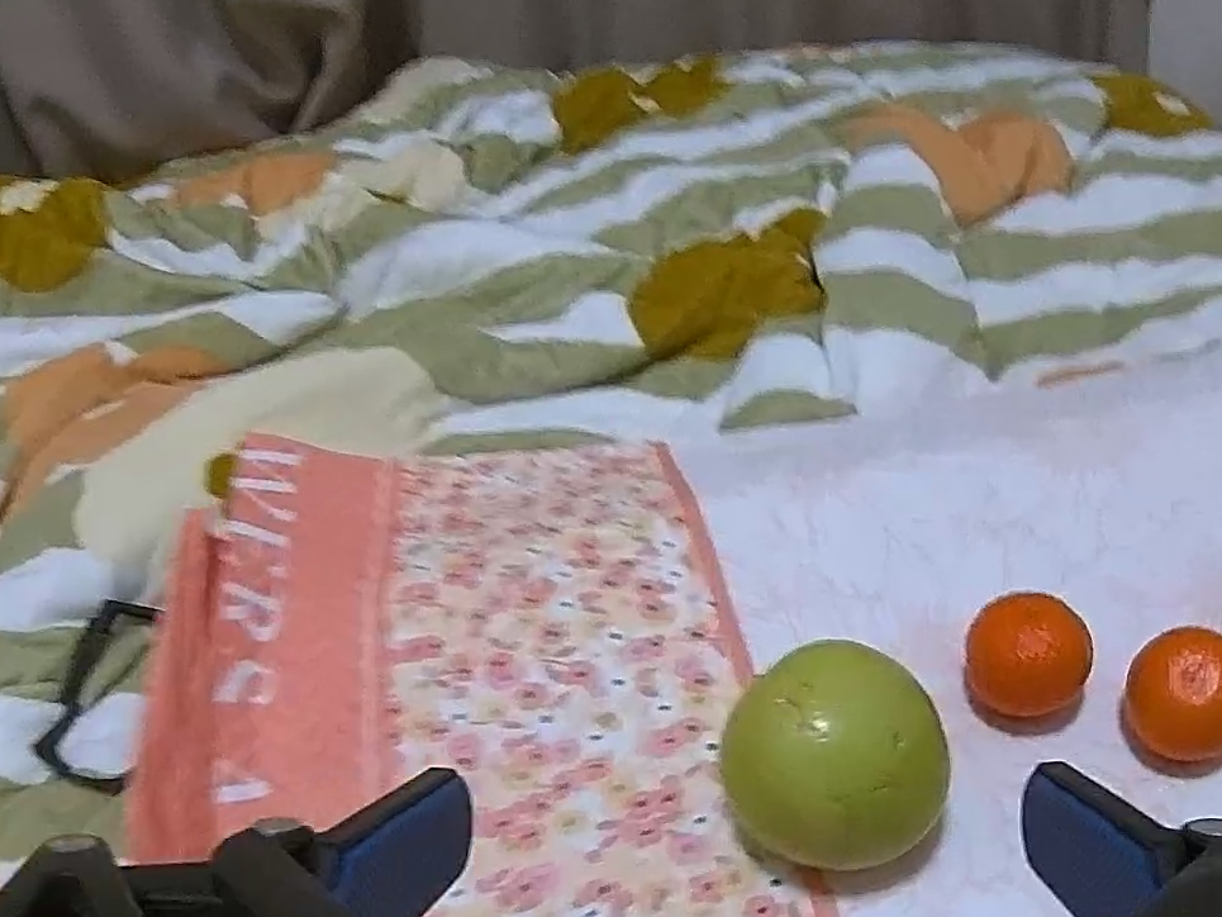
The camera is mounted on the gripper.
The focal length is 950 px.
the green apple at 837,741 width: 53 millimeters
more distant of the pink floral towel / the green apple at 837,741: the pink floral towel
camera-to-striped quilt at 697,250 distance: 748 millimeters
